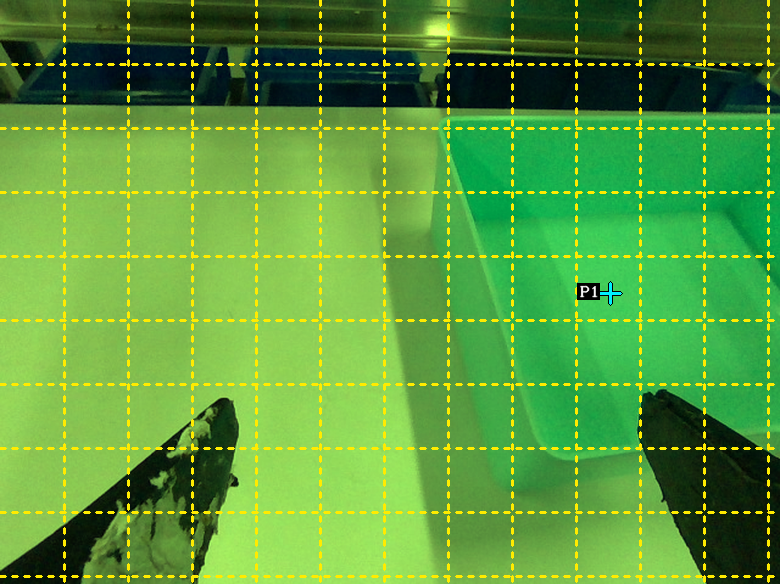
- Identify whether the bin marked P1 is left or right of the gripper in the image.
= right
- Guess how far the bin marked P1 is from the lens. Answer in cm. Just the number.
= 39.3
